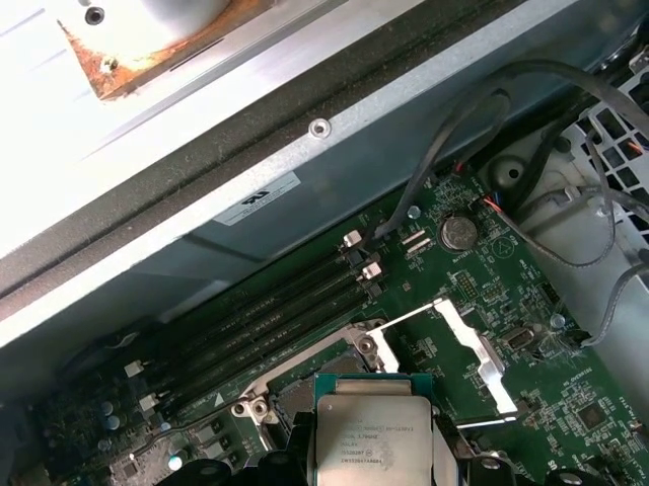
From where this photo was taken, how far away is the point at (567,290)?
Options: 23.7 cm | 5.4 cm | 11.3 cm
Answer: 23.7 cm
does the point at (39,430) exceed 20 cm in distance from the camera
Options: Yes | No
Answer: Yes
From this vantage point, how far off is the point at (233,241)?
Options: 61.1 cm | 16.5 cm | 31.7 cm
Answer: 16.5 cm
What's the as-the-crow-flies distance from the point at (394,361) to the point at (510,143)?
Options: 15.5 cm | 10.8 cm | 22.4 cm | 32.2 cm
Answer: 15.5 cm
